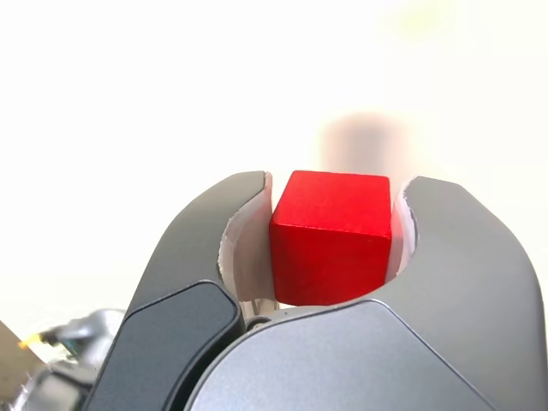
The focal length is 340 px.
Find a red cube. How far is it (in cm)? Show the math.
Position in the image: (332, 238)
Endpoints: (270, 238), (391, 238)
Apparent span = 391 − 270 = 121 px
True span ≈ 3.8 cm
Distance from the camera = focal length × true span ÷ apparent span = 340 × 3.8 ÷ 121 = 10.7 cm
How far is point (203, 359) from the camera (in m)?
0.061
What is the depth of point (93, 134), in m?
0.275
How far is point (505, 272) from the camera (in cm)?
6.6
